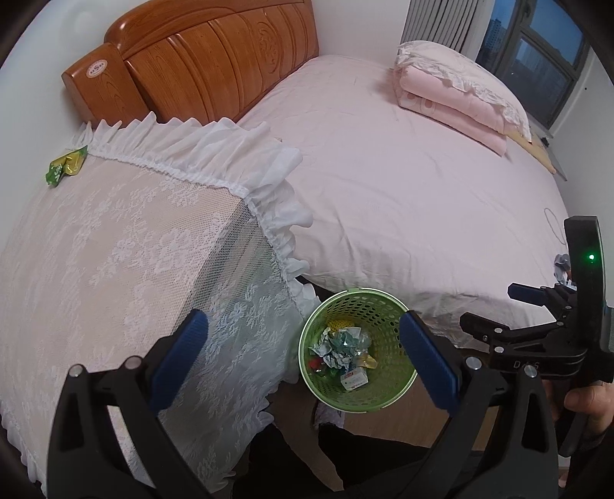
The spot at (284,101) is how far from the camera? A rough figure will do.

The camera is separated from the spot at (284,101) by 87 centimeters.

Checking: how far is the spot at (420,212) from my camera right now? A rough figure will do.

In this image, the depth of the spot at (420,212) is roughly 63 centimeters.

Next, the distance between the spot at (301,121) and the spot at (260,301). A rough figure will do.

A string stretched from the spot at (301,121) to the spot at (260,301) would measure 72 centimeters.

